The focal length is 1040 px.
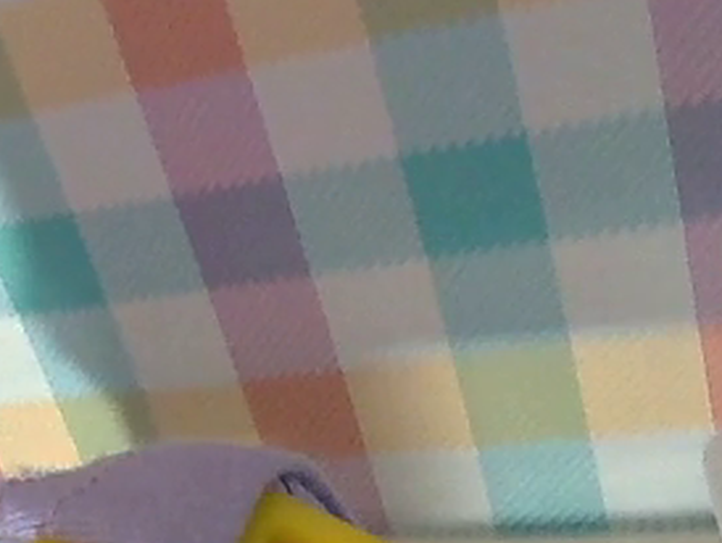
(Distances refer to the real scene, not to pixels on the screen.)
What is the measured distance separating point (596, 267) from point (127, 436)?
1.388 feet

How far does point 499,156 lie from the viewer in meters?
0.730

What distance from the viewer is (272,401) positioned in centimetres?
87.0

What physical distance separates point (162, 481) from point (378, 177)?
0.664m

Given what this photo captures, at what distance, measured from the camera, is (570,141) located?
0.719 metres

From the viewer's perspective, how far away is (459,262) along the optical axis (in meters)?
0.779

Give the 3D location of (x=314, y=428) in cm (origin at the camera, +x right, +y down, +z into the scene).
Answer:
(-4.0, 12.8, 87.9)

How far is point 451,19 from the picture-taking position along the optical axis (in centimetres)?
68.0

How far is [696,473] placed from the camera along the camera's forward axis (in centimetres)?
85.4

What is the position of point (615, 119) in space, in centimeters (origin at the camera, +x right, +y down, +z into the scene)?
(16.5, -10.1, 70.8)

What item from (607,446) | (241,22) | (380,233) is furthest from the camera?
(607,446)

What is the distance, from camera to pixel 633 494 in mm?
872

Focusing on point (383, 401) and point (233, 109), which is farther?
point (383, 401)

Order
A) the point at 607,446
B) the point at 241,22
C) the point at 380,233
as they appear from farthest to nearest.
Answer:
the point at 607,446 → the point at 380,233 → the point at 241,22

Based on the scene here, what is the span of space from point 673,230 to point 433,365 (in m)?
0.203

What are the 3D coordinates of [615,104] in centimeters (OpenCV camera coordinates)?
(16.4, -11.0, 70.2)

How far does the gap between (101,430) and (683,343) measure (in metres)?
0.481

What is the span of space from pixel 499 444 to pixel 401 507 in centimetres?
10.9

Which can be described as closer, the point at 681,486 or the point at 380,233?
the point at 380,233

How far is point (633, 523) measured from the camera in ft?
2.910

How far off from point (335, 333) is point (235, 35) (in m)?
0.252

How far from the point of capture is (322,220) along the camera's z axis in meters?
0.773

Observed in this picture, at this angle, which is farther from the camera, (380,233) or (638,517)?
(638,517)
